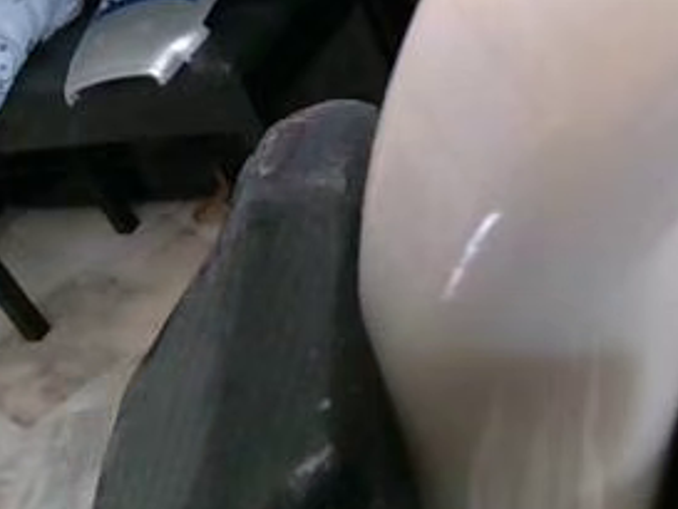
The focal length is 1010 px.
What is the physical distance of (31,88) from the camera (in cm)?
109.2

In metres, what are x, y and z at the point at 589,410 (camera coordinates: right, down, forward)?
(0.015, 0.009, 0.062)

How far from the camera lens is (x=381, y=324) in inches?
2.50

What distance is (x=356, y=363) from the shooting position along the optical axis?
6.0 centimetres

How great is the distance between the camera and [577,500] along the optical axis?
6.8cm

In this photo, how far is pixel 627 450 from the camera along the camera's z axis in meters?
0.065

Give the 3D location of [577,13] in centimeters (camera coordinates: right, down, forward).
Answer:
(1.7, -1.7, 7.1)

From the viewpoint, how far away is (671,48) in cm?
6.9

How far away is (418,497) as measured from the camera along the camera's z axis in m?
0.071

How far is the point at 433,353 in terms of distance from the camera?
62mm

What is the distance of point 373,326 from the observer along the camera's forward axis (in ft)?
0.209

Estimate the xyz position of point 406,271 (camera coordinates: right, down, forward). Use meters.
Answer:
(0.004, 0.001, 0.062)

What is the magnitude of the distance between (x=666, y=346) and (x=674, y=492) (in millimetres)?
14
